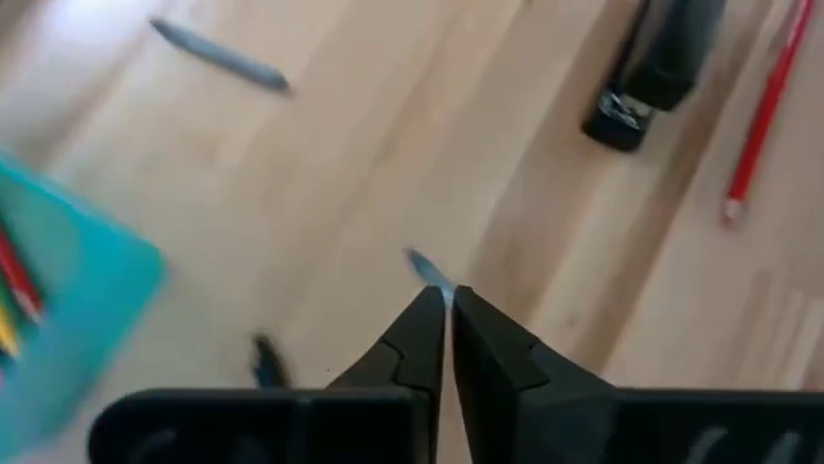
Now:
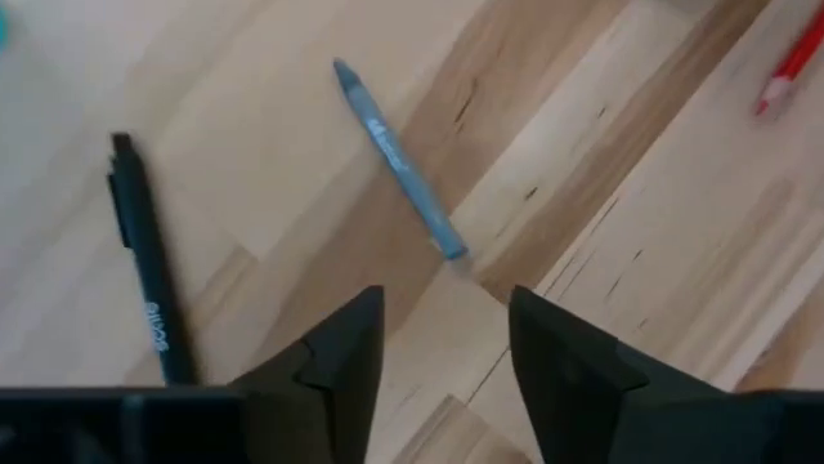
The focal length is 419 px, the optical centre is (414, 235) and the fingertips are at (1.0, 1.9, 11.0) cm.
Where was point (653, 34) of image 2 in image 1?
[628, 187]
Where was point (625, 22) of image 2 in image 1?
[607, 183]
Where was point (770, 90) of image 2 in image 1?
[729, 209]
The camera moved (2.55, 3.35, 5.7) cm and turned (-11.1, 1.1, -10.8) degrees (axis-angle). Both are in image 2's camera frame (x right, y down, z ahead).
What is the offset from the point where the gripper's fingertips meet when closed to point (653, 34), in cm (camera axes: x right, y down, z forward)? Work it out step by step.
Match in image 1: (628, 187)
Lens distortion: small
Corrected for the turn = (628, 187) rotated by (11.1, -1.1, 10.8) degrees = (638, 145)
Disparity in y = 145 − 34 = 111 px
Pixels from centre = 145 − 235 = -90 px
Depth = (focal length × move down − pixels from centre × move ahead) ÷ disparity = (419 × 3.35 − (-90) × 5.7) ÷ 111 = (1403.65 − (-513)) ÷ 111 = 1916.65 ÷ 111 = 17.3 cm
Right of the camera ≈ 10.0 cm
Down from the camera ≈ -8.4 cm
From the fingertips = (right, down, depth) − fingertips = (10.0, -8.4, 17.3) − (1.0, 1.9, 11.0) = (9.0, -10.3, 6.3) cm
Would the fingertips close on that exact spot? no
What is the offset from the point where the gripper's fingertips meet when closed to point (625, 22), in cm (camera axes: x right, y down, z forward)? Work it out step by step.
Match in image 1: (607, 183)
Lens distortion: small
Corrected for the turn = (607, 183) rotated by (11.1, -1.1, 10.8) degrees = (618, 137)
Disparity in y = 137 − 22 = 115 px
Pixels from centre = 137 − 235 = -98 px
Depth = (focal length × move down − pixels from centre × move ahead) ÷ disparity = (419 × 3.35 − (-98) × 5.7) ÷ 115 = (1403.65 − (-558.6)) ÷ 115 = 1962.25 ÷ 115 = 17.1 cm
Right of the camera ≈ 8.8 cm
Down from the camera ≈ -8.9 cm
From the fingertips = (right, down, depth) − fingertips = (8.8, -8.9, 17.1) − (1.0, 1.9, 11.0) = (7.8, -10.8, 6.1) cm
Would the fingertips close on that exact spot? no
